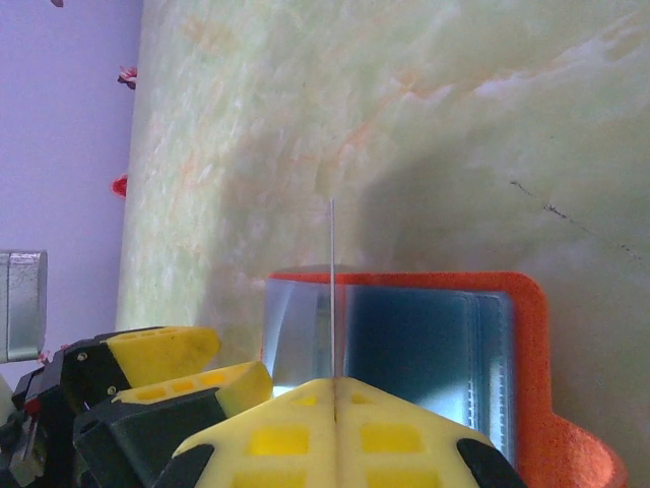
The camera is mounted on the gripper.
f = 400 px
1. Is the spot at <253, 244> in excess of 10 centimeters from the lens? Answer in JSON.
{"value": true}
